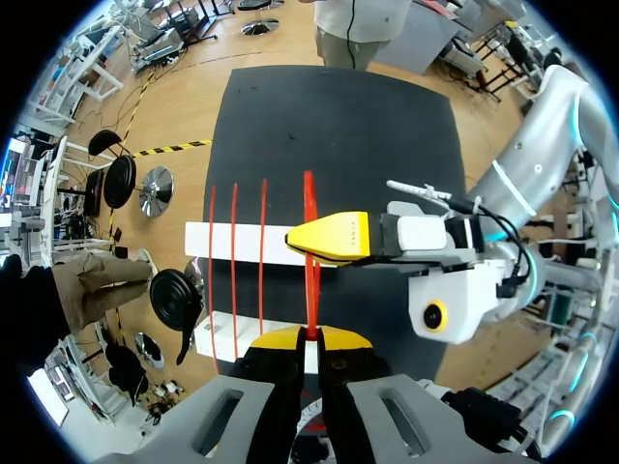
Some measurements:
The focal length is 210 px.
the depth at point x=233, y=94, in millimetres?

417 mm, roughly.

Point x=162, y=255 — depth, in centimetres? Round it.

Its depth is about 118 cm.

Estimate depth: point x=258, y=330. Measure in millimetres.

Its depth is about 391 mm.

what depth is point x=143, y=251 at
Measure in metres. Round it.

Close to 1.15 m.

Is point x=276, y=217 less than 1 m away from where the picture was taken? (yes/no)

Yes.

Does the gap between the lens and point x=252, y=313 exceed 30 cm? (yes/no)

Yes.

